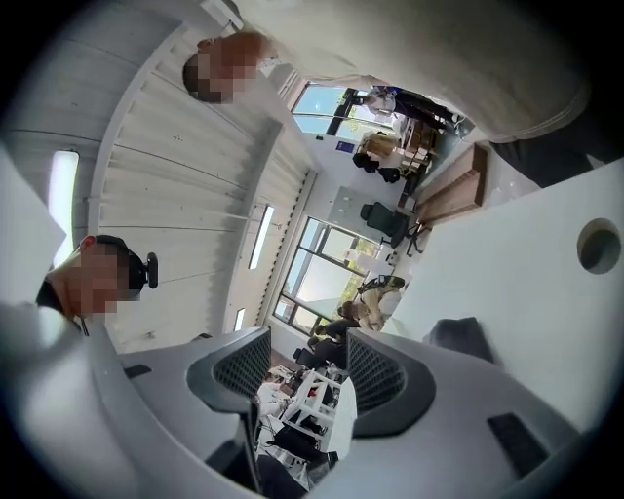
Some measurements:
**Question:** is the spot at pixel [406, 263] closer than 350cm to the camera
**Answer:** Yep

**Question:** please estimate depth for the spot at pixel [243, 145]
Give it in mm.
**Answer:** About 1709mm

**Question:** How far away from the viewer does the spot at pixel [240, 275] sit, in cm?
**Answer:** About 296.5cm

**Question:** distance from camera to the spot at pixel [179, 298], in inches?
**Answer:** About 68.5in

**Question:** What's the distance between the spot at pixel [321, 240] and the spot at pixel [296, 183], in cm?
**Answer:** About 163.1cm

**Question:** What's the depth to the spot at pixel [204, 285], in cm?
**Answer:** About 213.3cm

